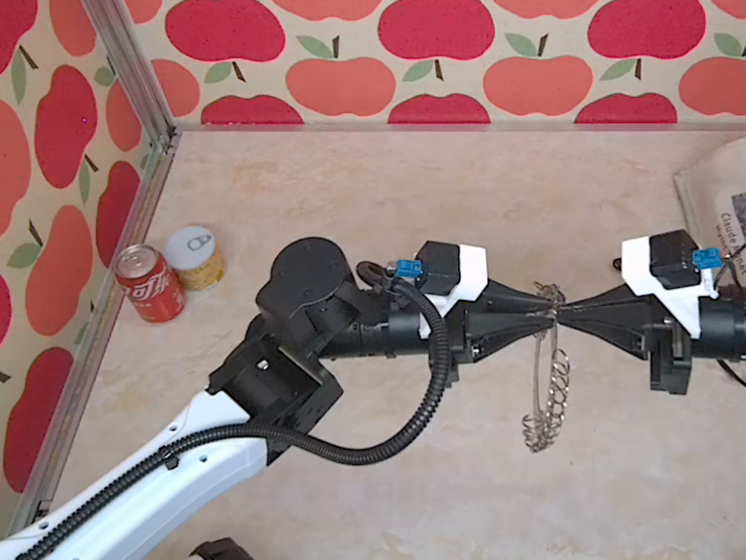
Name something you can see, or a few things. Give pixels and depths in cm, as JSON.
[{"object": "yellow can white lid", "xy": [193, 251], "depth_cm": 101.2}, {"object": "red soda can", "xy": [154, 289], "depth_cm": 93.1}]
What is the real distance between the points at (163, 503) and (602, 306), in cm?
34.4
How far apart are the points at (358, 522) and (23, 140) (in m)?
0.640
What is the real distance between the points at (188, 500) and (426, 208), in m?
0.683
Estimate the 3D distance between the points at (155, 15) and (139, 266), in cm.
42.5
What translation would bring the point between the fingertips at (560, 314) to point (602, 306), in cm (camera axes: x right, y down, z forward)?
3.1, -0.9, -2.0
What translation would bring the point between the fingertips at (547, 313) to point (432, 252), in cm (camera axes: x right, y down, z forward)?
-9.7, -5.0, 0.2
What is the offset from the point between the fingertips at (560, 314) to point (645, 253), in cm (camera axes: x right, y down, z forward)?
4.5, -5.8, -9.6
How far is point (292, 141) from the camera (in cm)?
122.9
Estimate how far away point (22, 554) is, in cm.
41.8
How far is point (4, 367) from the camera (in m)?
0.857
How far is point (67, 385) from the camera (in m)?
0.995
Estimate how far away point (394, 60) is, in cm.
118.2
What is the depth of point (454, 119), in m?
1.274
